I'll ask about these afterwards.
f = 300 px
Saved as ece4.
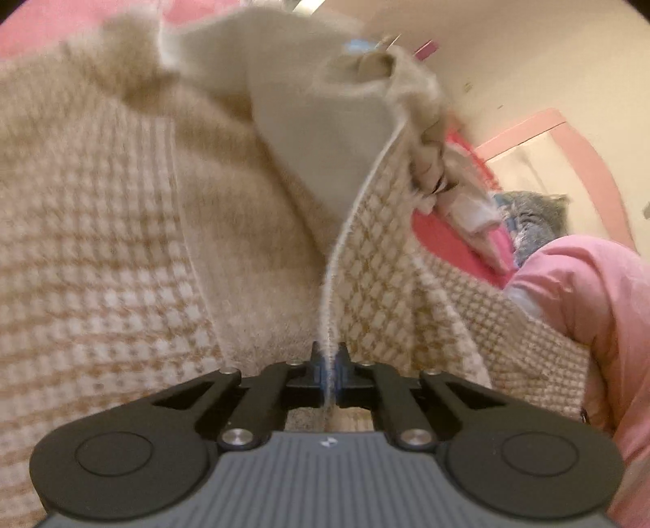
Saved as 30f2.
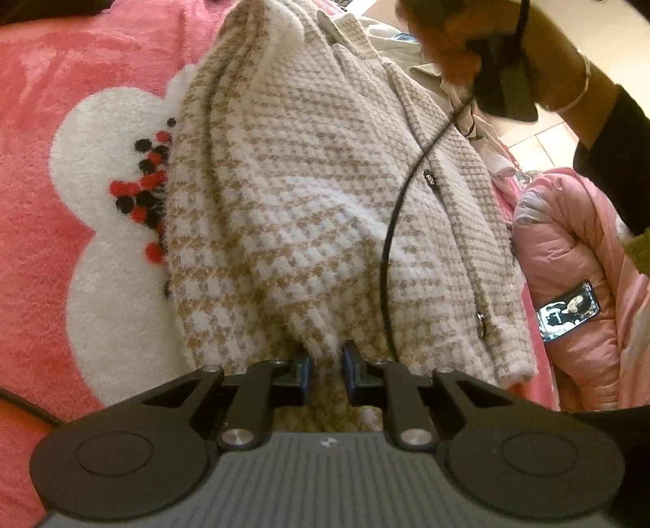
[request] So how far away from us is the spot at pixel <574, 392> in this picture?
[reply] ~42.6cm
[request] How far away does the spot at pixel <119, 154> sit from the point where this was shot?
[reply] ~12.3cm
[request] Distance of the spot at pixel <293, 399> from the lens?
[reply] ~8.9cm
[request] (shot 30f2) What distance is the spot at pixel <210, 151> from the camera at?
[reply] ~14.2cm
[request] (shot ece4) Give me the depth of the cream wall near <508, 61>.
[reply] ~110.3cm
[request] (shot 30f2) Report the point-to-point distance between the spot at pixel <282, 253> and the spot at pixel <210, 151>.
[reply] ~7.0cm
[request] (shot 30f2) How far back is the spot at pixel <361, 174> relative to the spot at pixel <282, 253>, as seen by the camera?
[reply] ~6.8cm
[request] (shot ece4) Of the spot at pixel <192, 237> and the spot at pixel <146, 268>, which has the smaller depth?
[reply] the spot at pixel <146, 268>
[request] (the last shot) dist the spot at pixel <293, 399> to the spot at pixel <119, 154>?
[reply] ~14.9cm
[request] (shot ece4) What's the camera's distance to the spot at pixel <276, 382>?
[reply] ~8.6cm
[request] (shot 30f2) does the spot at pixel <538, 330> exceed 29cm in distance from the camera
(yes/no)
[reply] yes
